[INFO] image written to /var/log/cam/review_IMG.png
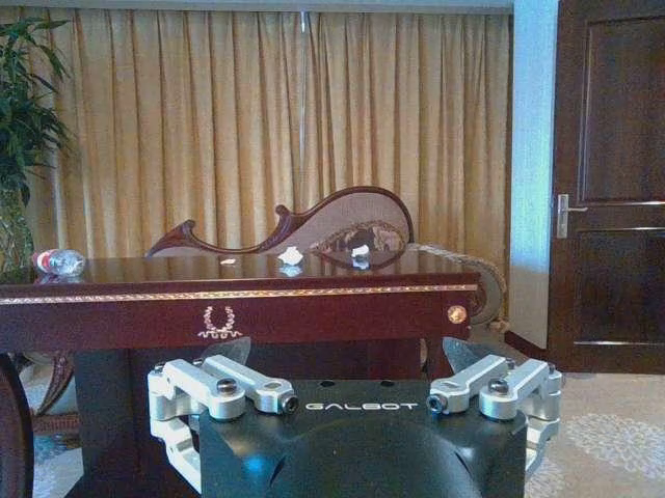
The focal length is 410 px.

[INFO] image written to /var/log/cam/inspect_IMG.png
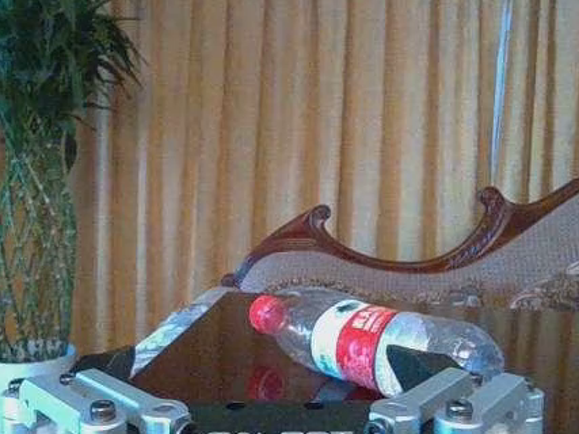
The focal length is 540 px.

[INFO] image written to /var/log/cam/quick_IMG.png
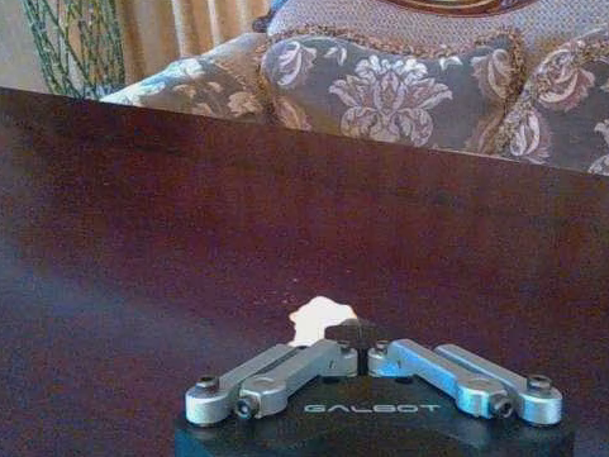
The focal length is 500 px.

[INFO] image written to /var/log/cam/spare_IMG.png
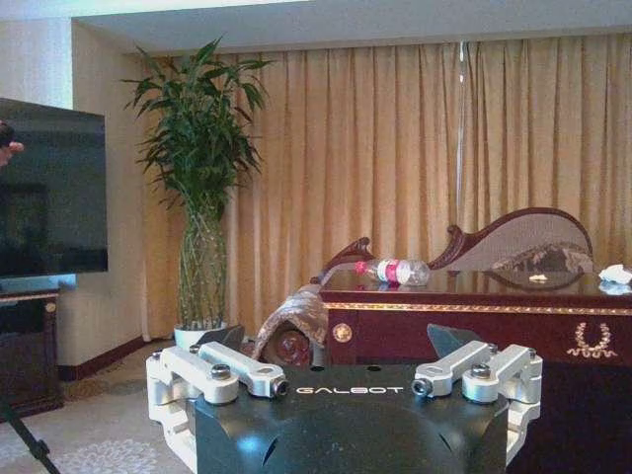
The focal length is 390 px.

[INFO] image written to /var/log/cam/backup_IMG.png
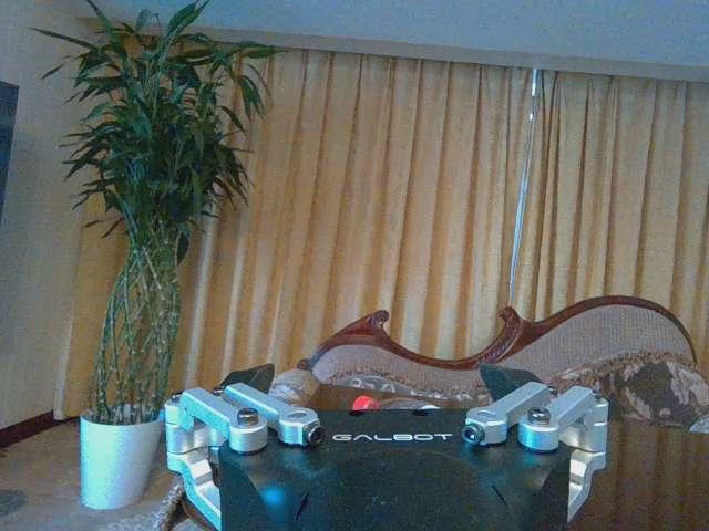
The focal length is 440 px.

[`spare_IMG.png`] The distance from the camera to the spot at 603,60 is 281 centimetres.
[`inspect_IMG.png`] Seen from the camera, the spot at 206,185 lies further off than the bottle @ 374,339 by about 206 centimetres.
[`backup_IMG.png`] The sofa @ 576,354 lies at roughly 181 centimetres from the camera.
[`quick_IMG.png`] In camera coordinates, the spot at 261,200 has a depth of 32 centimetres.
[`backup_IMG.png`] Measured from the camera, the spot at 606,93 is 249 centimetres away.
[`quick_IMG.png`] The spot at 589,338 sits 21 centimetres from the camera.
